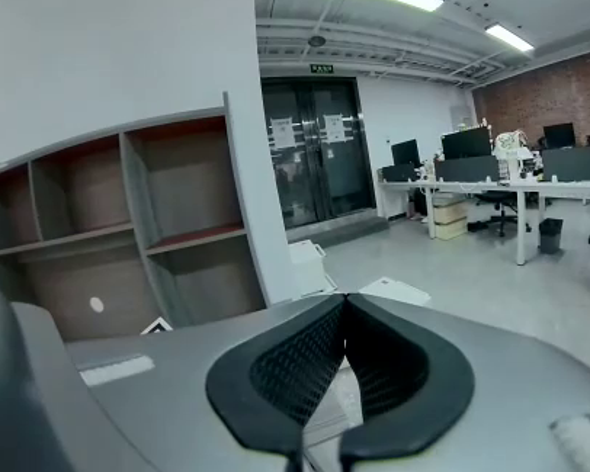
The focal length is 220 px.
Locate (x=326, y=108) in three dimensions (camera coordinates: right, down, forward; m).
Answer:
(0.455, -2.113, 3.233)

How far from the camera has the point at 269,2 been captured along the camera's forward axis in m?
1.46

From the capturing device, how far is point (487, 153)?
57.14 inches

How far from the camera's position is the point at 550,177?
0.91m

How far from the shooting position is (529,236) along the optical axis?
168.7 centimetres

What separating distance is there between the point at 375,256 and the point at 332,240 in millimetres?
851

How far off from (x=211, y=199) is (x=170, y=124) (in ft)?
0.74

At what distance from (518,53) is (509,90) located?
888mm

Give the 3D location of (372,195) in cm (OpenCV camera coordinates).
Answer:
(133.2, -68.2, 358.8)

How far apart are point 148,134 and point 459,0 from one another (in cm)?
323.5

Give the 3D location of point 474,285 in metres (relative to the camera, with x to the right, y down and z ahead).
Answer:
(1.428, 0.483, 1.457)

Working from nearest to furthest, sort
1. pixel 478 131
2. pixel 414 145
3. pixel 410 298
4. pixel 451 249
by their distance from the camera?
pixel 410 298 → pixel 478 131 → pixel 451 249 → pixel 414 145

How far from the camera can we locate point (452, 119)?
3.48 metres

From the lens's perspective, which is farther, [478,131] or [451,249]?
[451,249]

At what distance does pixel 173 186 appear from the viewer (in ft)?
1.91

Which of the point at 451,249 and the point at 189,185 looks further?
the point at 451,249

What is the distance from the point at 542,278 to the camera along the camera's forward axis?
110.7cm

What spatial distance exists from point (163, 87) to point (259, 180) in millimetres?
391

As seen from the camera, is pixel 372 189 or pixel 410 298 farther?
pixel 372 189

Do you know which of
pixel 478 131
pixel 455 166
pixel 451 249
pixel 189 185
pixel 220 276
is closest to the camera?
pixel 189 185

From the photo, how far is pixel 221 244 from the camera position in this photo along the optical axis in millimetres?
639

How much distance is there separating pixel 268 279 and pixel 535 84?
17.724 ft

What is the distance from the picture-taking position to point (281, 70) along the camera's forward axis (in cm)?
290.2
